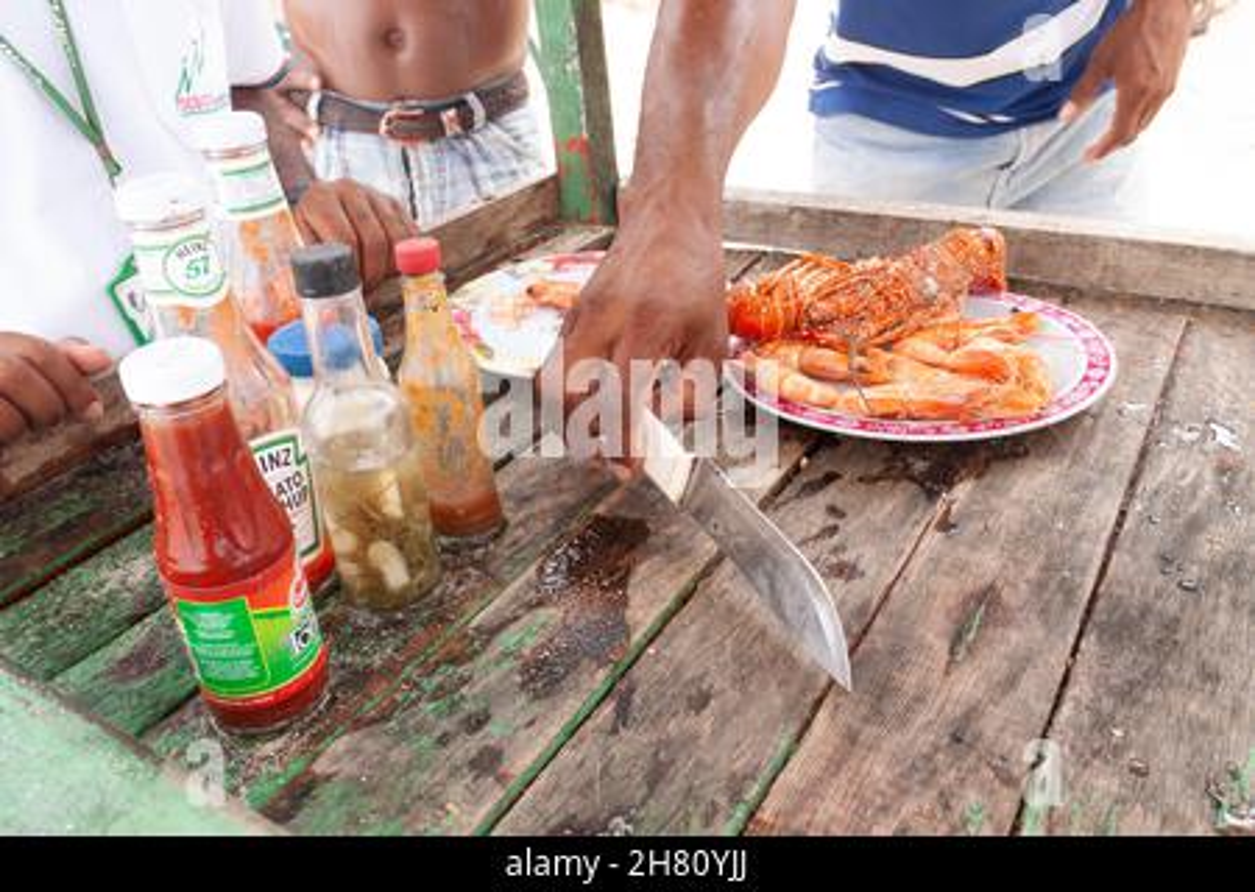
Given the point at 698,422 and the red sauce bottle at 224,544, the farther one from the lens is the point at 698,422.
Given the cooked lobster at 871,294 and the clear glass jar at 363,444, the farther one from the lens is the cooked lobster.
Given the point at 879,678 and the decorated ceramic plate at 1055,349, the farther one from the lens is the decorated ceramic plate at 1055,349.
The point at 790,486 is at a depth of 873 millimetres.
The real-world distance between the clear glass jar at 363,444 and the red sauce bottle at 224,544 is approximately 100 millimetres.
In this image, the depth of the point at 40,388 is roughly 875 millimetres.
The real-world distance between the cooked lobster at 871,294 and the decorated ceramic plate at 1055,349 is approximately 153 millimetres.
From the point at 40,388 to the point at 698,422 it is 407 millimetres.
